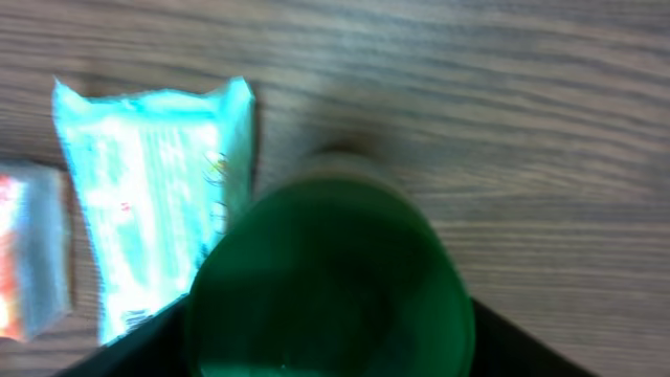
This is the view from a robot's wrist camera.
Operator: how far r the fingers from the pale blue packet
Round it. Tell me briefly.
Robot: The distance from the fingertips to the pale blue packet is 3 inches.
